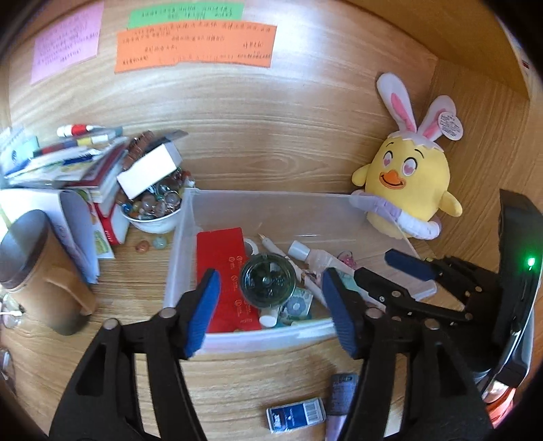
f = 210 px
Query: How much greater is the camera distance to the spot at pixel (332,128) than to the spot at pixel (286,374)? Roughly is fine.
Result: 146 mm
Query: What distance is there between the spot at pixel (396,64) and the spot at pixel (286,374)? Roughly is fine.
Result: 458 mm
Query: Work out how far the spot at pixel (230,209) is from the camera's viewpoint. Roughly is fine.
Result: 240 mm
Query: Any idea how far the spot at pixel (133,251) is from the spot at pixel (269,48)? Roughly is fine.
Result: 317 mm
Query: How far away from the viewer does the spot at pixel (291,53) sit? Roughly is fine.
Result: 210 mm
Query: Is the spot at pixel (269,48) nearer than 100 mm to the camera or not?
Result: nope
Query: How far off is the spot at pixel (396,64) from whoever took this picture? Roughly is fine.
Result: 229 mm
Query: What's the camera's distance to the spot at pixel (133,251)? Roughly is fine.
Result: 229 mm
